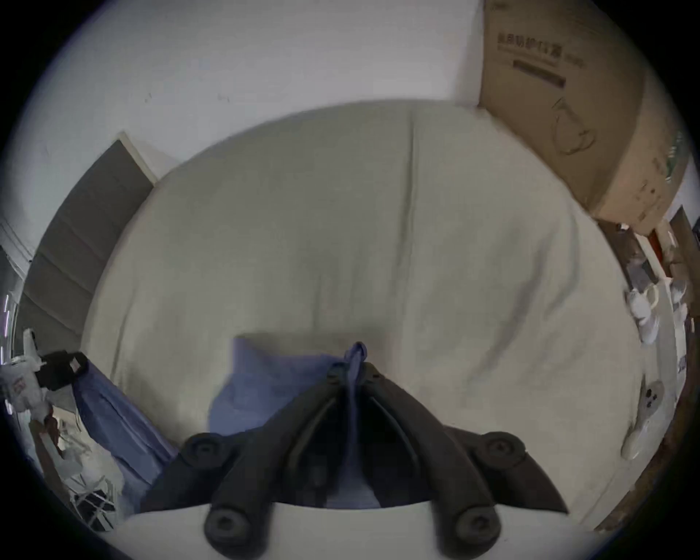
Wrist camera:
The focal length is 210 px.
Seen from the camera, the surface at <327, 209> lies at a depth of 10.6 in.
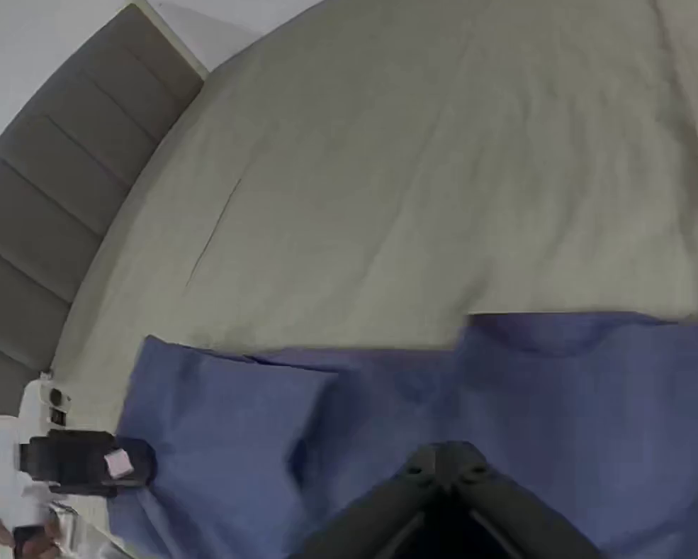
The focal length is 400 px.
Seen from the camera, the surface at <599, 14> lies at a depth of 12.2 in.
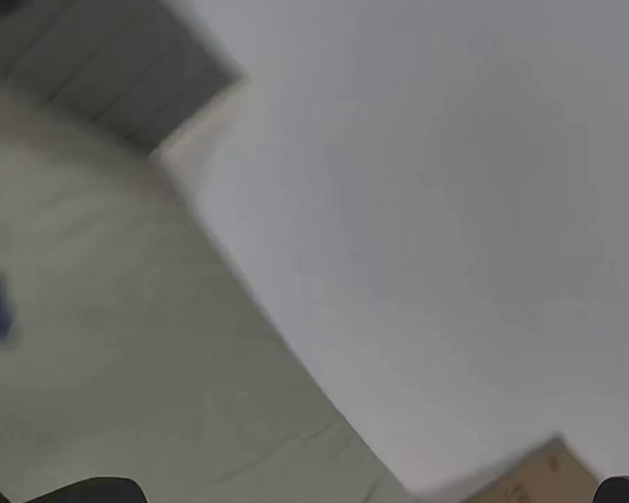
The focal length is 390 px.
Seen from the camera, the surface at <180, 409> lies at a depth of 21.3 in.
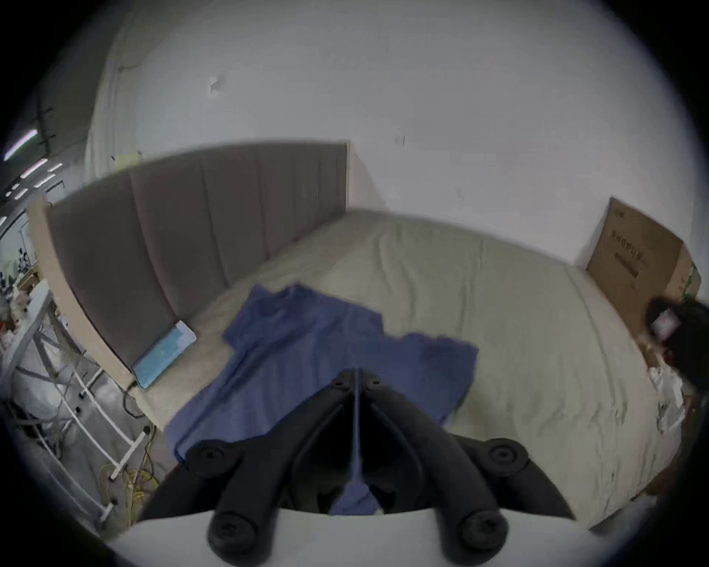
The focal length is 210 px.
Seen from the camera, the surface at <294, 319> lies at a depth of 14.9 in.
